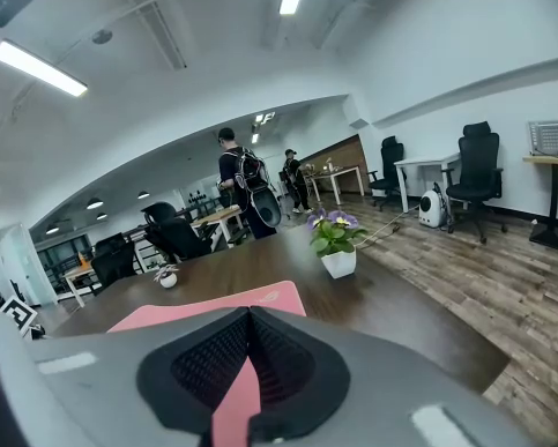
Locate the mat with one point.
Answer:
(273,297)
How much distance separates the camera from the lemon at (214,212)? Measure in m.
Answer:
no lemon in view
From this vantage point, how far off is point (333,261)? Measure in m.
Answer:
0.37
